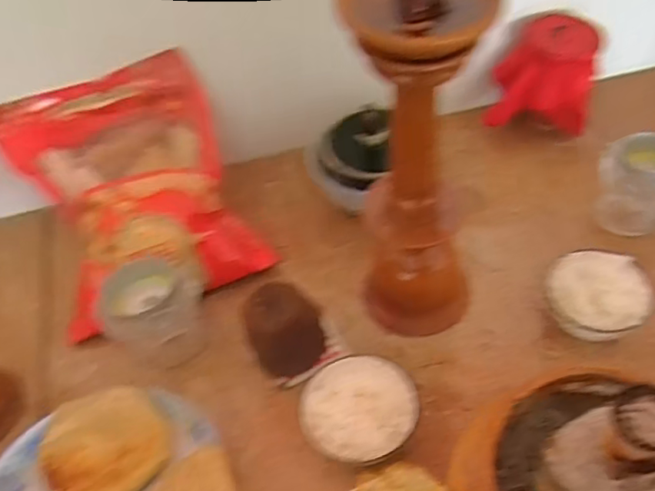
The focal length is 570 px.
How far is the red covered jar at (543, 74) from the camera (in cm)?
61.9
